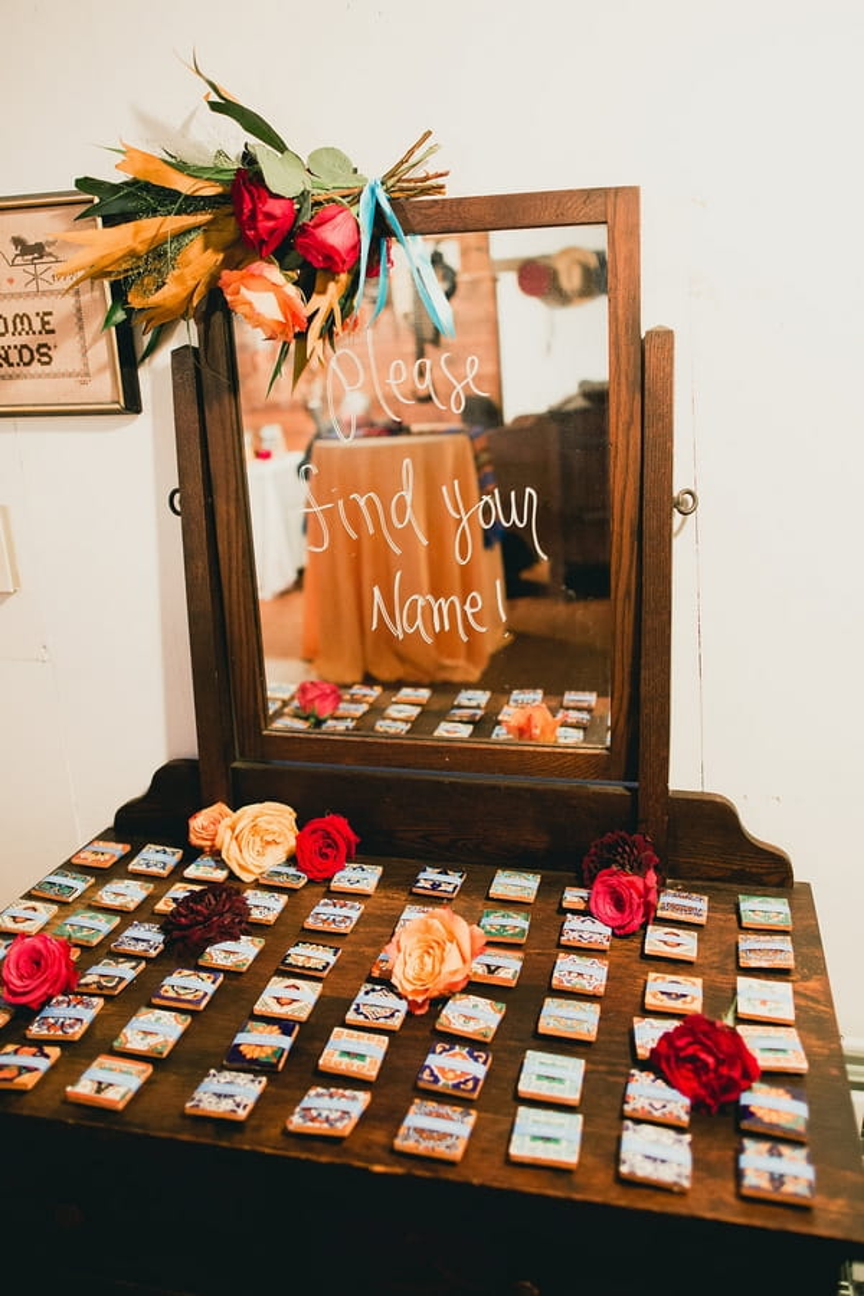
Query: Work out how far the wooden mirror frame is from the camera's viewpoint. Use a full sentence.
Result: Seen from the camera, the wooden mirror frame lies at a depth of 1.96 m.
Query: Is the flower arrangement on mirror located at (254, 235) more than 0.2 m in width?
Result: yes
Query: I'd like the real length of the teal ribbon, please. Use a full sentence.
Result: The overall length of the teal ribbon works out to 0.19 m.
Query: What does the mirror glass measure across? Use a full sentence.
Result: The mirror glass has a width of 0.45 m.
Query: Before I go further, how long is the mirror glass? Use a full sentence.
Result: Along its longest axis, the mirror glass measures 0.64 m.
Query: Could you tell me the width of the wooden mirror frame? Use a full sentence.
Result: The estimated width of the wooden mirror frame is 0.60 m.
